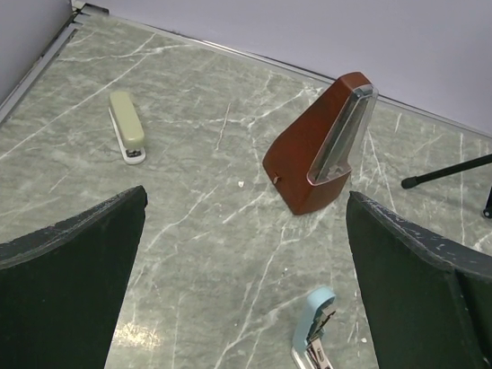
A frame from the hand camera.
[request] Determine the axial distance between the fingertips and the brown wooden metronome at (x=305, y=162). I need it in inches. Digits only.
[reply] 8.2
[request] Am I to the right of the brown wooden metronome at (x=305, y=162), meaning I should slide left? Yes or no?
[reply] No
